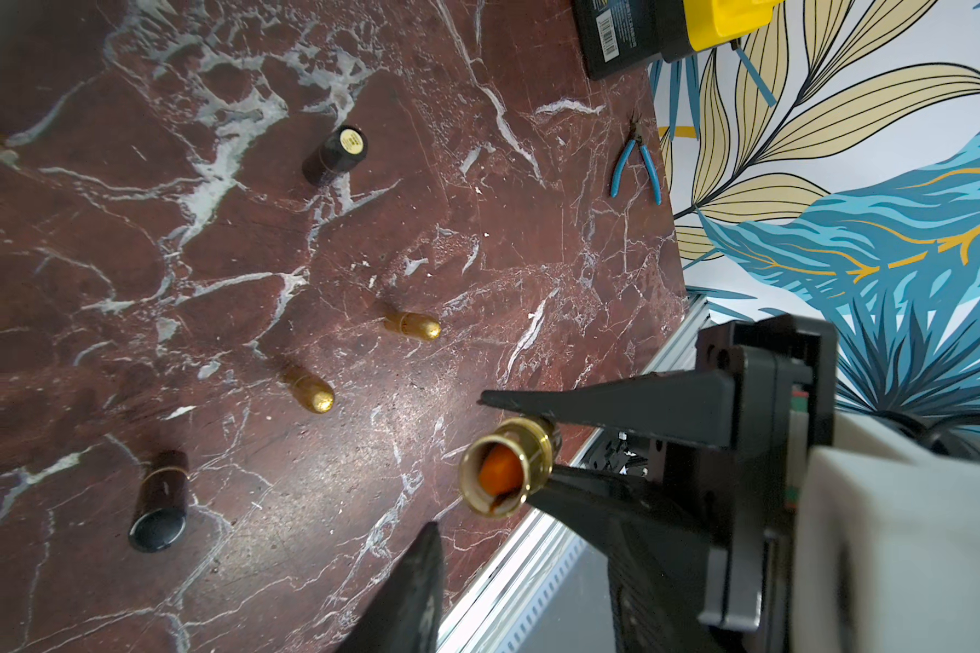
- Align with the smooth gold tube @ (414, 324): left or right? Answer in a sentence.
- To grasp the smooth gold tube @ (414, 324), the jaws have to slide left.
- Report the distance the smooth gold tube @ (414, 324) lies ahead of the fingertips along the gripper's heading. Answer in a sentence.
- For the fingertips to be even with the smooth gold tube @ (414, 324), the arm must advance 18.1 cm.
